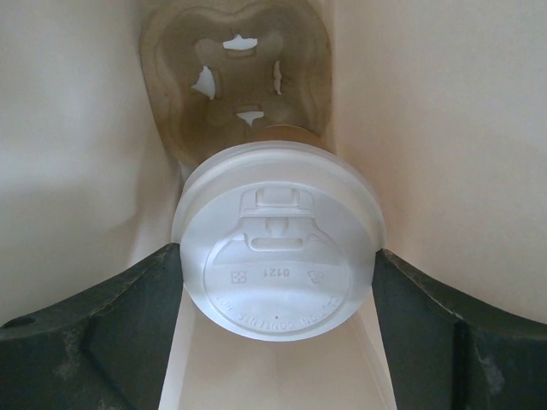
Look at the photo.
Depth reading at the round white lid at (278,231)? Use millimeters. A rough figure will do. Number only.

130

